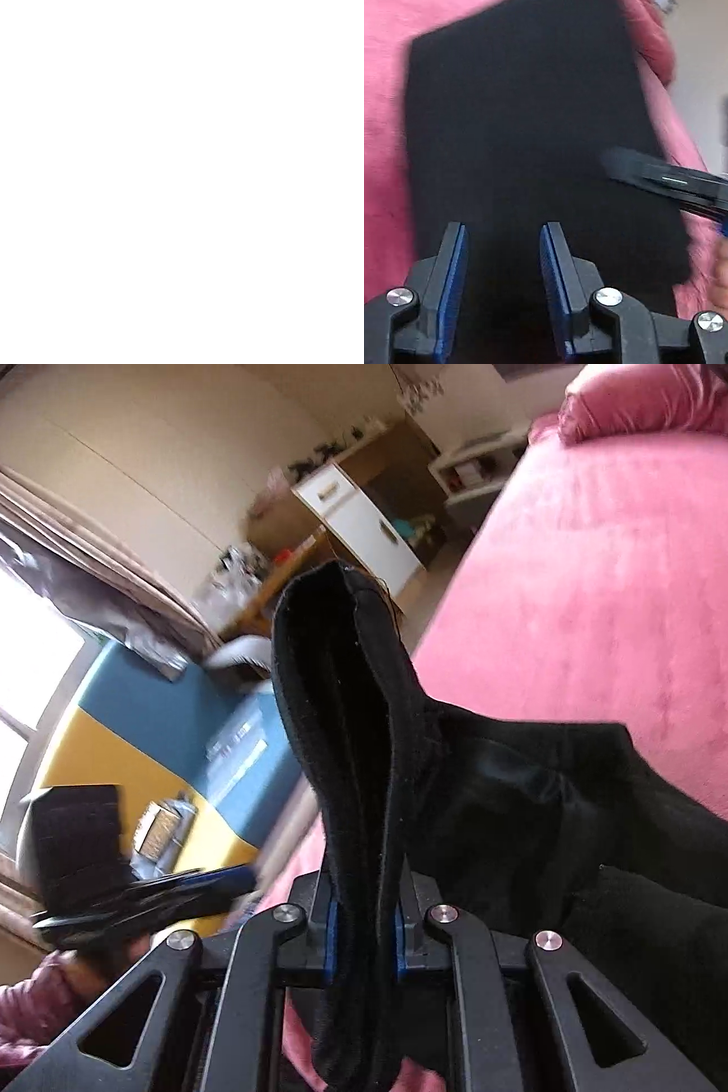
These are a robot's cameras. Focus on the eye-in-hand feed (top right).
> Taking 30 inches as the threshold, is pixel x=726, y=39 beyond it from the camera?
Yes.
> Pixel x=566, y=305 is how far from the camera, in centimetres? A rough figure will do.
Looks like 8 centimetres.
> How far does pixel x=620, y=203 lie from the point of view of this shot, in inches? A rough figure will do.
It's about 7 inches away.
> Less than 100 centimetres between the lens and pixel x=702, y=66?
No.
